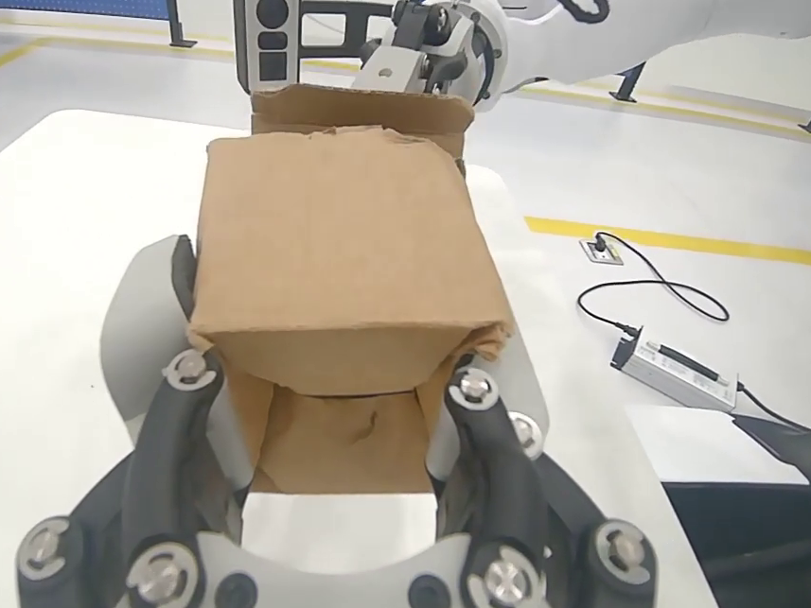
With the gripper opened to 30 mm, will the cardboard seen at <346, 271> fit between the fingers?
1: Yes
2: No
2: No

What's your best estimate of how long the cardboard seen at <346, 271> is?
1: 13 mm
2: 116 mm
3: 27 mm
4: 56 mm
2: 116 mm

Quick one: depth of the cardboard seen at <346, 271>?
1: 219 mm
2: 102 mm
2: 102 mm

